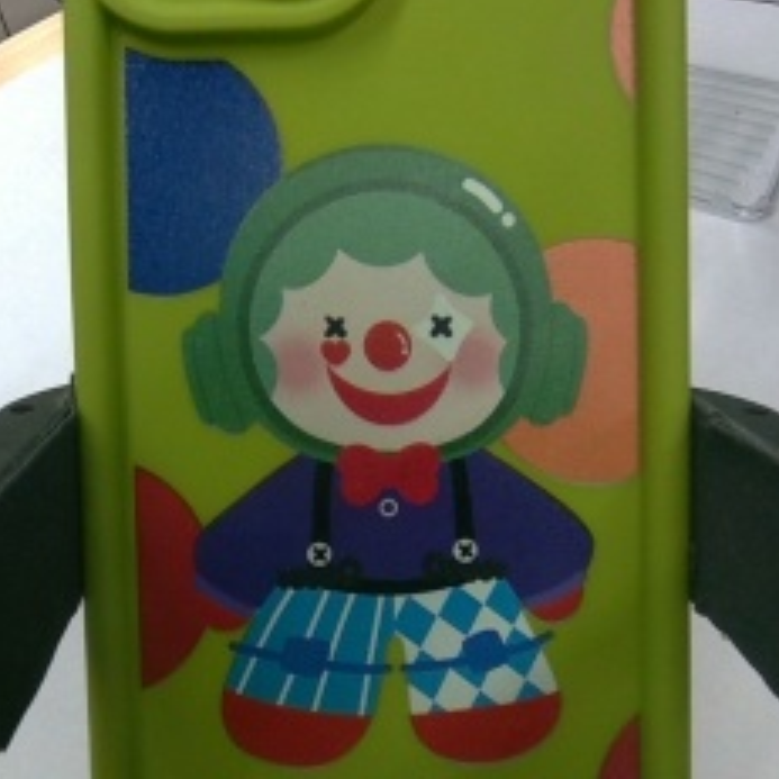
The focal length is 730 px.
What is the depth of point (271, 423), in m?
0.082
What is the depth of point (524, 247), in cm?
8.1
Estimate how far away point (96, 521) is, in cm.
8.3
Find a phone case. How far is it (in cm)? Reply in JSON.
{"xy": [379, 210], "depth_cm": 8.0}
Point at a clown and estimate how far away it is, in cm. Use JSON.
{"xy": [389, 338], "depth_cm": 8.1}
